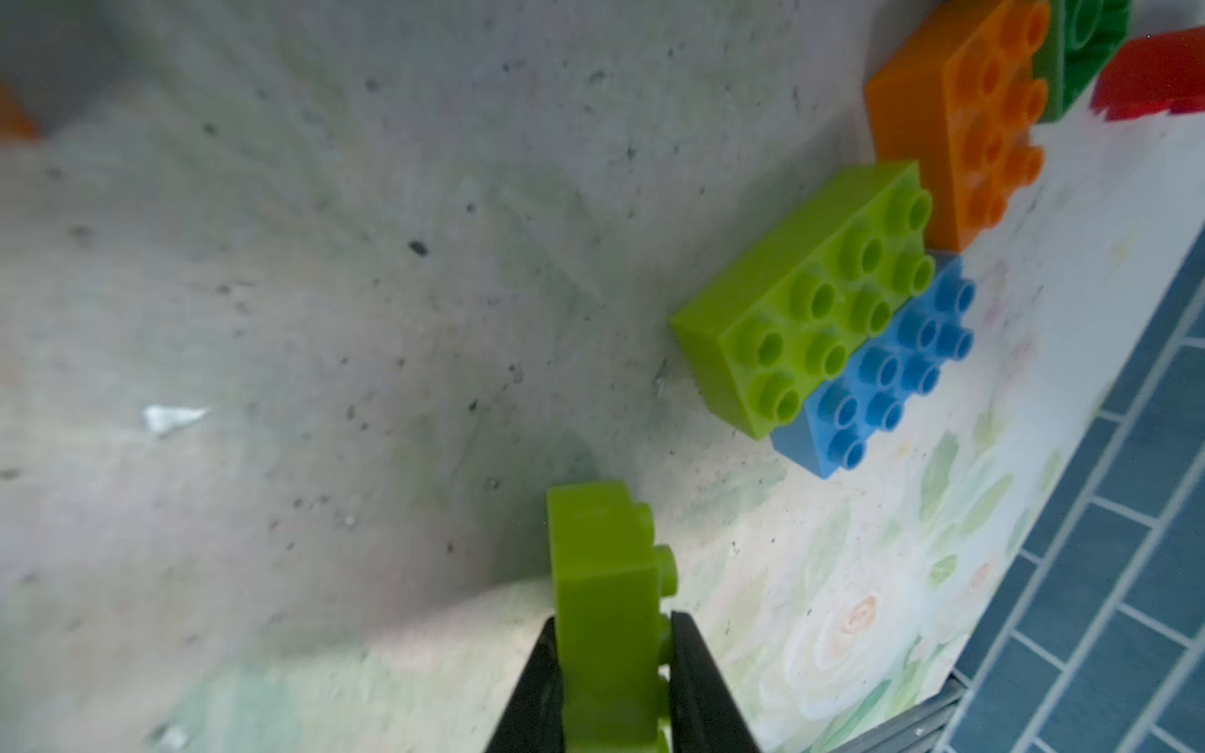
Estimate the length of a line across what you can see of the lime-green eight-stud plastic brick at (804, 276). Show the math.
Real size ≈ 3.5 cm
Endpoints: (768, 235), (862, 342)
Apparent size = √((862 - 768)² + (342 - 235)²) = 142 px
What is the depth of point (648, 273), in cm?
9.5
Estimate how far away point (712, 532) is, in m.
0.138
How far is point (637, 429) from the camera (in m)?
0.109
